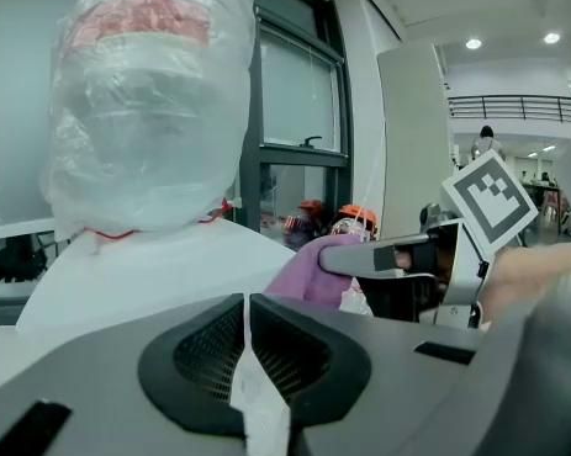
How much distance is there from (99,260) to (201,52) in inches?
9.41

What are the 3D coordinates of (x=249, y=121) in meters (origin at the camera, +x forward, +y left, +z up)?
(0.757, 0.149, 0.490)

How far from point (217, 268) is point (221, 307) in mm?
91

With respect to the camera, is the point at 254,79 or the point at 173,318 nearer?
the point at 173,318

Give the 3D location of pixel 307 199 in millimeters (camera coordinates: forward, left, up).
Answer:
(1689, -204, 259)

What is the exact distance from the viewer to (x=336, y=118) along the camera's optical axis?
4.228 feet

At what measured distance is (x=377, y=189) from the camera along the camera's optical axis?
1.273 metres

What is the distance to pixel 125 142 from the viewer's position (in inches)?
3.91

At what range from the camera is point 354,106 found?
1.243 m

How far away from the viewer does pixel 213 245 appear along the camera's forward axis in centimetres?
20.7

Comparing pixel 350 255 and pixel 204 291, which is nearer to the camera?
pixel 204 291

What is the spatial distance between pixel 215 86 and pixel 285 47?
4.009 feet

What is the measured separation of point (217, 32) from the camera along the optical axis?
0.123 meters

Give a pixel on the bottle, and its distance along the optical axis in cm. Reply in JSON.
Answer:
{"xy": [151, 99], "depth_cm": 10.1}

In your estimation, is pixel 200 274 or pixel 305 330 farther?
pixel 200 274

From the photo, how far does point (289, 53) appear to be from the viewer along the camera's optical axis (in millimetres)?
895

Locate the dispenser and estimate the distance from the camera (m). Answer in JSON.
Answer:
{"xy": [152, 125], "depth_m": 0.109}

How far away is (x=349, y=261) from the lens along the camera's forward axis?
17.3cm

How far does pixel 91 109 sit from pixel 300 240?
150.8 centimetres

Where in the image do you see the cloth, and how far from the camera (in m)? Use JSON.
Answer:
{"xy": [311, 268], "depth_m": 0.197}
